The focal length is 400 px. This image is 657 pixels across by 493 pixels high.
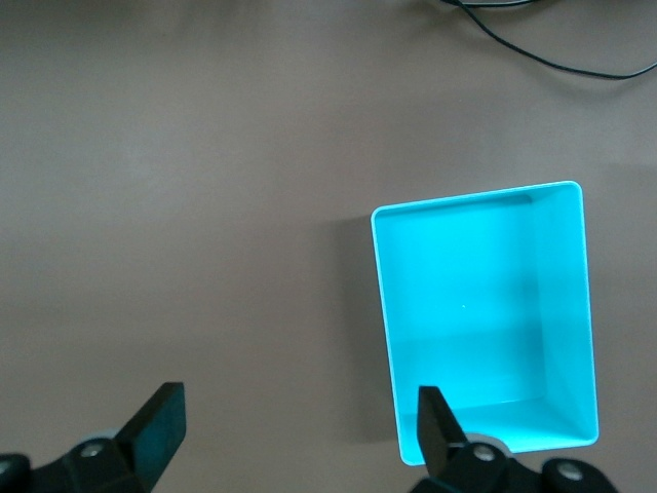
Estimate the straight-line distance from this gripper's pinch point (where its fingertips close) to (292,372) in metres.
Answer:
0.438

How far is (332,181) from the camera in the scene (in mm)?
554

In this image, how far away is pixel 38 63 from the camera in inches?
21.49

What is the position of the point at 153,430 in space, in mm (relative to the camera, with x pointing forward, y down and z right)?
(123, 57, -55)

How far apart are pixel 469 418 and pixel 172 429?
52.4 cm

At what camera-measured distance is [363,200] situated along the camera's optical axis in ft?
1.823

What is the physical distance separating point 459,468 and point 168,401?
0.312 feet

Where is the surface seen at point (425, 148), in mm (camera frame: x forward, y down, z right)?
(547, -138, 130)

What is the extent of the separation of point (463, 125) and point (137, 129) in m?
0.453

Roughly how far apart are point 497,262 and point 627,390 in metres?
0.273

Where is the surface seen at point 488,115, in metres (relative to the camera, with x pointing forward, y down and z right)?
(0.541, -0.182, 0.215)

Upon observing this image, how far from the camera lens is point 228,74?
54.2cm

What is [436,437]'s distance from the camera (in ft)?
0.394

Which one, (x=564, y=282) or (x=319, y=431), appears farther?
(x=319, y=431)

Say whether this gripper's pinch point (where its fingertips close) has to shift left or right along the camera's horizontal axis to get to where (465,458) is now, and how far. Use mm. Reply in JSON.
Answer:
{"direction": "right", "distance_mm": 46}

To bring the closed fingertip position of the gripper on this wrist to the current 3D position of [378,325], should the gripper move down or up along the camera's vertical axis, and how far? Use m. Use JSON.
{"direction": "down", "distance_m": 0.051}

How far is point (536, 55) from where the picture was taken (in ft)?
1.743

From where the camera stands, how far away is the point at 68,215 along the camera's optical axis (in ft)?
1.856

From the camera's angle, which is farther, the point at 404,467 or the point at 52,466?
the point at 404,467

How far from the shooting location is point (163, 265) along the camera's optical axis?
1.869 ft

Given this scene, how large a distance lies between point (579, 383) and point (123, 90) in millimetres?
721

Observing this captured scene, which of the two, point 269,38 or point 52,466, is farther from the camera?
point 269,38

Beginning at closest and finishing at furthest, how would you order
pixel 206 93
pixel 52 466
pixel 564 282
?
pixel 52 466 → pixel 564 282 → pixel 206 93

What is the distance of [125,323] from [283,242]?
263 mm

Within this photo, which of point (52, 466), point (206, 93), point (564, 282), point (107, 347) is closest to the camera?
point (52, 466)

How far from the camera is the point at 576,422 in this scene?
0.512 meters

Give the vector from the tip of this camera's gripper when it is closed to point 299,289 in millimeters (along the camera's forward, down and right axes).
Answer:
(406, -1, -35)
